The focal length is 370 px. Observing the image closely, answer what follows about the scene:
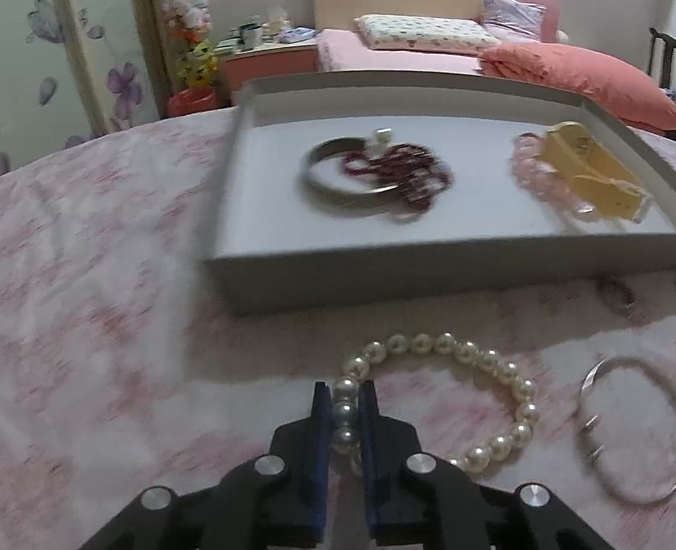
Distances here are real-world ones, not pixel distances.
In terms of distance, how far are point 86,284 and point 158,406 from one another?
3.66 inches

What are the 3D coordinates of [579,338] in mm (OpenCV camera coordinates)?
(109, 27, 139)

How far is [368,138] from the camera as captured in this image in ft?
0.809

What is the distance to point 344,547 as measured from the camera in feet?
0.300

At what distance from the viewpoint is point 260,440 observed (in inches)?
4.58

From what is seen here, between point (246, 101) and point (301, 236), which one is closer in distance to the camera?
point (301, 236)

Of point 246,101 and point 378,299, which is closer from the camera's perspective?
point 378,299

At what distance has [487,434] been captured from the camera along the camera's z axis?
11.5 centimetres

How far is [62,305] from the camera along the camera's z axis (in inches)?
6.24

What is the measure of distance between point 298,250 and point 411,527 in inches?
3.67

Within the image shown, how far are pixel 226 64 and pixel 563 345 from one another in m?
1.865

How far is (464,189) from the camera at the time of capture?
20.9cm

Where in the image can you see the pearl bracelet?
[466, 360]

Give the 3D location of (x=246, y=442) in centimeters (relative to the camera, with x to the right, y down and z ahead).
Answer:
(-3.2, 5.7, 11.6)

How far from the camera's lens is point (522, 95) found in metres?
0.284

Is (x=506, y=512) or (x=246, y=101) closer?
(x=506, y=512)

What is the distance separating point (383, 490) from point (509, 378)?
81 millimetres

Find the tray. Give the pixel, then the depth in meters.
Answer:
[406, 272], 0.141 meters

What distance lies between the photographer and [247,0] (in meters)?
1.540
